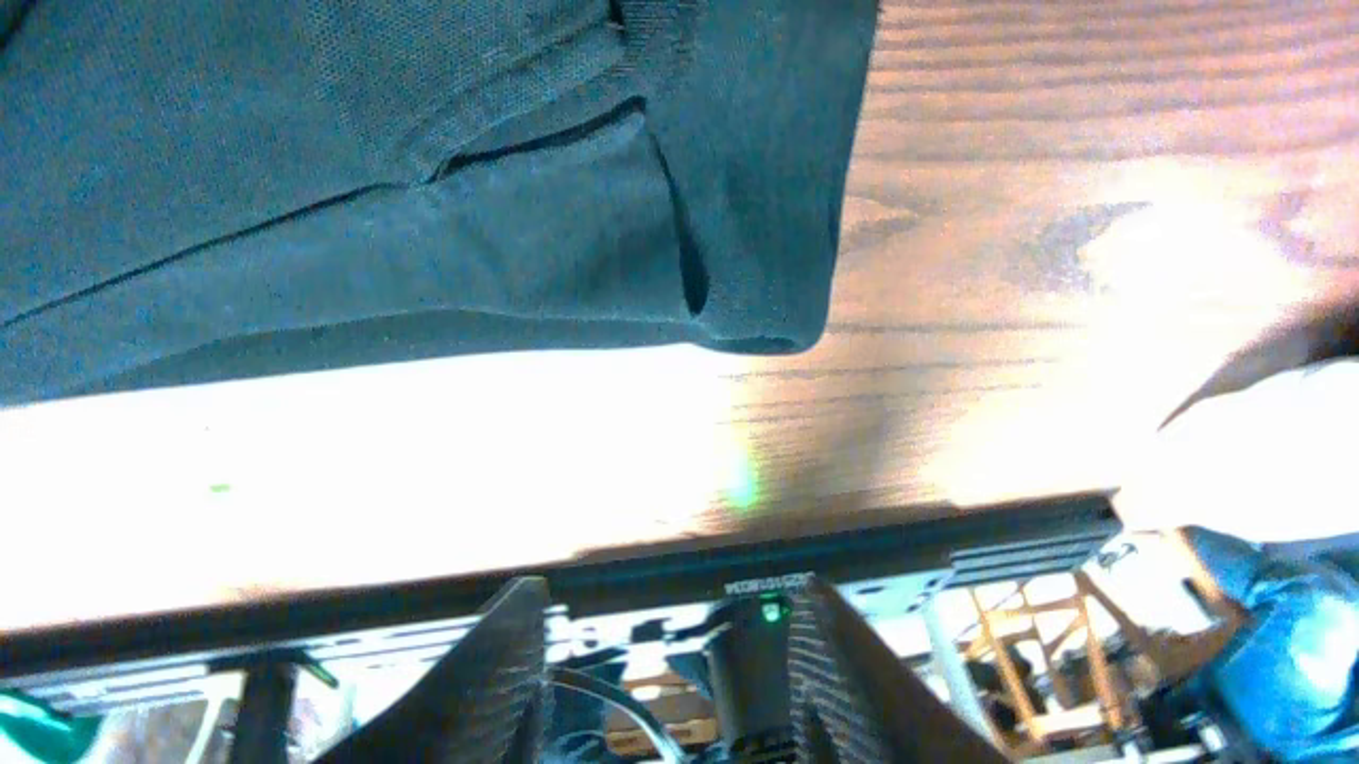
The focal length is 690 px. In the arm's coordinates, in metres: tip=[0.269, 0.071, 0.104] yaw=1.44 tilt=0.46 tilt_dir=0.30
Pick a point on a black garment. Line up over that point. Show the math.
Black garment: at (328, 183)
Going straight down, the gripper lands at: (579, 175)
Gap right in the picture ≈ -0.057 m
Gap up in the picture ≈ 0.007 m
Picture right, in the arm's axes = (cos(yaw), sin(yaw)) = (cos(1.44), sin(1.44)) = (0.130, 0.991)
Picture up, in the arm's axes = (-sin(yaw), cos(yaw)) = (-0.991, 0.130)
Move = gap right × picture right + gap up × picture up = -0.057 × (0.130, 0.991) + 0.007 × (-0.991, 0.130) = (-0.014, -0.056) m
Target = tip + move = (0.269, 0.071) + (-0.014, -0.056) = (0.255, 0.015) m
Distance to move = √((-0.014)² + (-0.056)²) = 0.058 m
Lined up already (within 0.02 m)? 0.058 ≥ 0.02, so no
